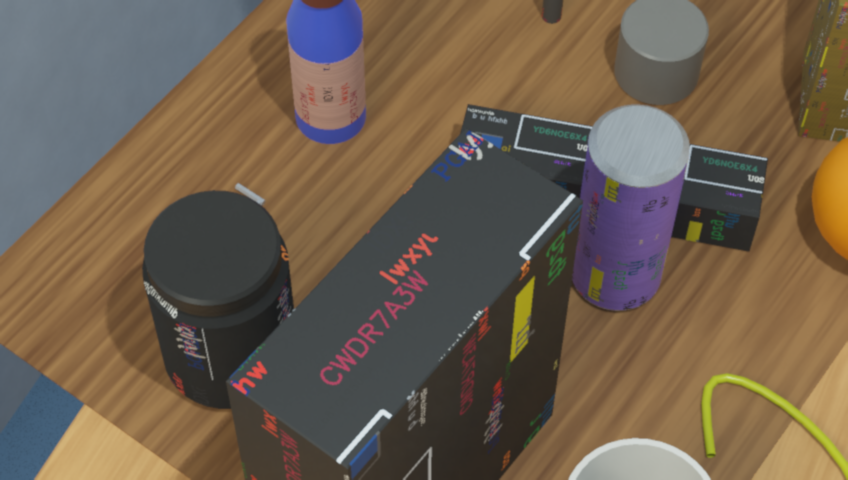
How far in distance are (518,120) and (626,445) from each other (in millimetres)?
253

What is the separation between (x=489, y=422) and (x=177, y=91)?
0.346 meters

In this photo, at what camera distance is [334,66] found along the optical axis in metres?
1.014

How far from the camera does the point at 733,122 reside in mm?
1087

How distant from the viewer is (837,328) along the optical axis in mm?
1008

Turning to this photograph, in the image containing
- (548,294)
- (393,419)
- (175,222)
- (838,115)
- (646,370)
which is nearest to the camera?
(393,419)

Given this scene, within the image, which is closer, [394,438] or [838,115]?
[394,438]

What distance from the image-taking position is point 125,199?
3.458 feet

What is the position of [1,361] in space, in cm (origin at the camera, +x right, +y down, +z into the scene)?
(-39.6, 11.4, 164.6)

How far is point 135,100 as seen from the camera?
66.94 inches

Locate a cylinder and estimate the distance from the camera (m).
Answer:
[660, 50], 1.059 m

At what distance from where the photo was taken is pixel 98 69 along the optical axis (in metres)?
1.601

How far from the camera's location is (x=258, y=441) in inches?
30.48

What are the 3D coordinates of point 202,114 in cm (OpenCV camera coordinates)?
(-13.7, -7.8, 108.9)

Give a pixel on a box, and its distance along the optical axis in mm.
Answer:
(422, 335), 757 mm

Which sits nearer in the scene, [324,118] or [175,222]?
[175,222]

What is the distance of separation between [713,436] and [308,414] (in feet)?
1.035

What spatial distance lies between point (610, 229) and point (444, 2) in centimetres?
26.1

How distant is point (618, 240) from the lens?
37.30 inches
